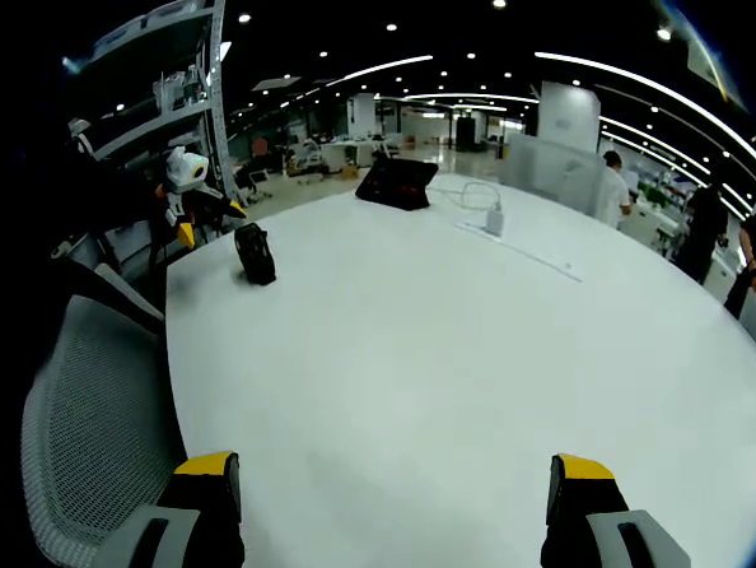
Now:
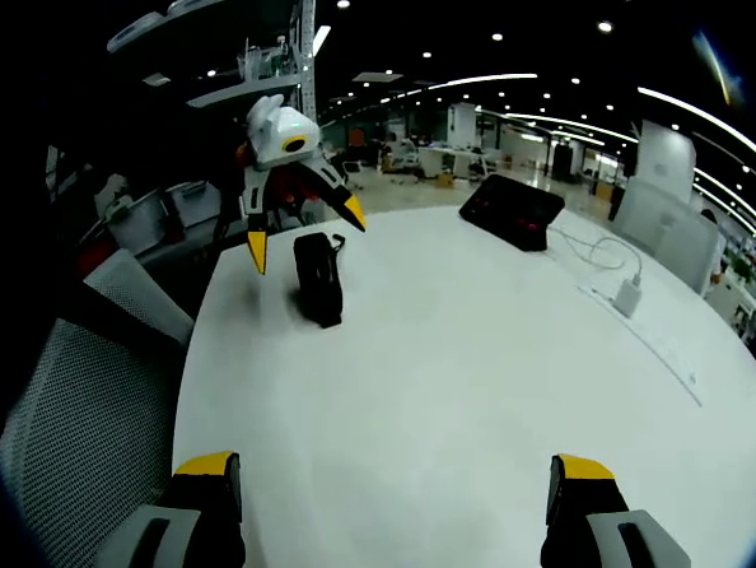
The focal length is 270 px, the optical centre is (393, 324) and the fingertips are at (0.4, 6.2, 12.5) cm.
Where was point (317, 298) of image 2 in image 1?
[257, 265]
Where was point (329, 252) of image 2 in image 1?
[260, 233]
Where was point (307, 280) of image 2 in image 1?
[247, 258]
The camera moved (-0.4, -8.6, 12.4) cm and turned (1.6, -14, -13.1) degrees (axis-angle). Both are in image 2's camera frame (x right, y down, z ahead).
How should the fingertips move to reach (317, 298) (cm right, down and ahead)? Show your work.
Same point in image 1: (257, 265)
Lens distortion: too large to triangulate
Depth by eye ≈ 29.2 cm
Right of the camera ≈ -8.5 cm
Down from the camera ≈ -2.9 cm
Offset = (right, down, depth) - fingertips = (-8.5, -2.9, 29.2) - (0.4, 6.2, 12.5) = (-8.9, -9.1, 16.7) cm
If I closed now, would that point be between the fingertips? no
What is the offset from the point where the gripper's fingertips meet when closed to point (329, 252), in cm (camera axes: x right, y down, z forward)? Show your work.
Same point in image 1: (260, 233)
Lens distortion: too large to triangulate
Depth by eye ≈ 30.5 cm
Right of the camera ≈ -7.7 cm
Down from the camera ≈ -8.5 cm
Offset = (right, down, depth) - fingertips = (-7.7, -8.5, 30.5) - (0.4, 6.2, 12.5) = (-8.1, -14.7, 18.0) cm
If I closed now, would that point be between the fingertips? no
